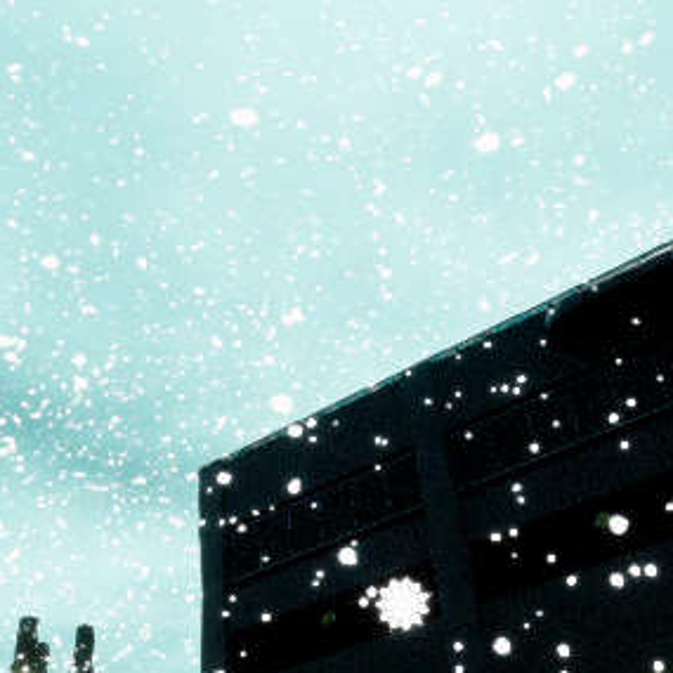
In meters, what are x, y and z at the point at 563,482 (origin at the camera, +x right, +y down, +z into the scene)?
(5.54, 3.63, 17.43)

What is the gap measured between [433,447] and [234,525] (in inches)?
289

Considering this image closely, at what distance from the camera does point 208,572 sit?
23.2 meters

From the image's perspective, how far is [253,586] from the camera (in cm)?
2216

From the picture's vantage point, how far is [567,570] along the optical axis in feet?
53.9

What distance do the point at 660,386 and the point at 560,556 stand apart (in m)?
4.68

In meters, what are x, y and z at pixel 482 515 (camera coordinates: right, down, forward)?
(3.77, 4.62, 18.42)

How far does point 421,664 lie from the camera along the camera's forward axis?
1776 cm

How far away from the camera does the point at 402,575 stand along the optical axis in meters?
19.2

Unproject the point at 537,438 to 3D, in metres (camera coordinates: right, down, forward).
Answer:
(5.19, 2.68, 18.54)

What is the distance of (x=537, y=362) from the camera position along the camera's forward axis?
19.4 metres

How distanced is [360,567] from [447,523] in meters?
2.96

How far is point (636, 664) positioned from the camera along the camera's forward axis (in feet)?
48.1

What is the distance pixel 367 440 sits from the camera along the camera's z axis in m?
21.9

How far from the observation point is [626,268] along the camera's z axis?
17.4 meters
